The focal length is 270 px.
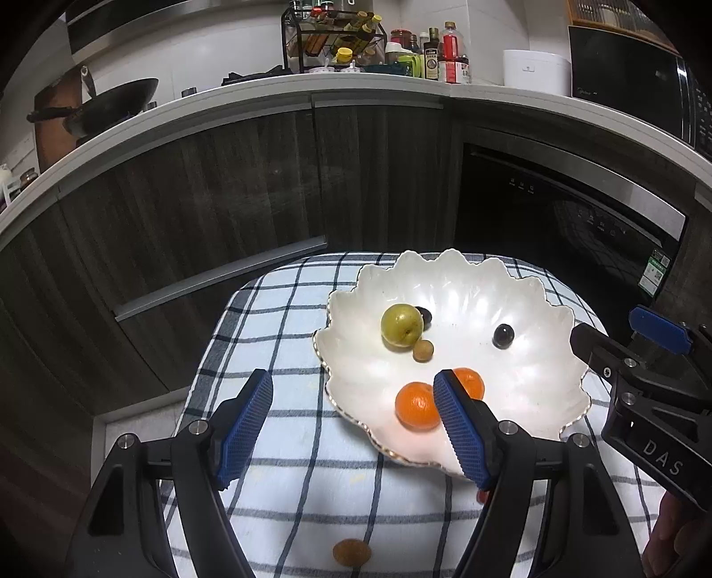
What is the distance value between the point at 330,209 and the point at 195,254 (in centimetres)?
33.2

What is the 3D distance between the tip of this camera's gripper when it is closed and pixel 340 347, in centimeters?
14.1

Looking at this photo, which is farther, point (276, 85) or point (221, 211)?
point (221, 211)

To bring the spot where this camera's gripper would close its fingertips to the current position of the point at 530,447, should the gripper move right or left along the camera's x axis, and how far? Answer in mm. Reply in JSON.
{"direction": "right", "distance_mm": 53}

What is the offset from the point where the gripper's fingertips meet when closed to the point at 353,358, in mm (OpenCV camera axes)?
(1, 23, 149)

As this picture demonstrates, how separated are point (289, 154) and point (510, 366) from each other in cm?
54.7

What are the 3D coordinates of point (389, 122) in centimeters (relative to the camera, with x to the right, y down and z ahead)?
(8.6, -42.8, 54.3)

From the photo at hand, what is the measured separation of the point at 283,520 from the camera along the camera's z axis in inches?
6.70

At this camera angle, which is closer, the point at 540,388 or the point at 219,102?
the point at 540,388

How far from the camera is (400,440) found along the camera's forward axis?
212mm

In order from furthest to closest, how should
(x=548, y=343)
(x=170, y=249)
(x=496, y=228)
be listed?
(x=496, y=228) > (x=170, y=249) > (x=548, y=343)

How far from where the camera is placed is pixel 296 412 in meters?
0.26

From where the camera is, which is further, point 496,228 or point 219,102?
point 496,228

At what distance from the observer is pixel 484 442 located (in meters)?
0.07

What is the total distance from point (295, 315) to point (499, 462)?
328 millimetres

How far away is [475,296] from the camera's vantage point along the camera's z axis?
0.34 meters

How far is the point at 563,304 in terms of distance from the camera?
0.34 meters

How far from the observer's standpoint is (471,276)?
34.2 centimetres

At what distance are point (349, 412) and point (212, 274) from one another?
52.1cm

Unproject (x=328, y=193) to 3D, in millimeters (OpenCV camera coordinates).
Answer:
(-57, -252, 596)

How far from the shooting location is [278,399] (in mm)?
268

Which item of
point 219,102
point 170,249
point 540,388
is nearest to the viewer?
point 540,388

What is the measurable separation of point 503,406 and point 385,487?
143 millimetres

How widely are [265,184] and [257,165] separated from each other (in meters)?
0.05

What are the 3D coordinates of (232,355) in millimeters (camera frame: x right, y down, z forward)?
(-150, 65, 313)

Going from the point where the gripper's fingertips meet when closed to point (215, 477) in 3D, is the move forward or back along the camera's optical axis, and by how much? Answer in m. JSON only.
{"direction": "back", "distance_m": 0.072}

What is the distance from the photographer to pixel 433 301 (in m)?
0.35
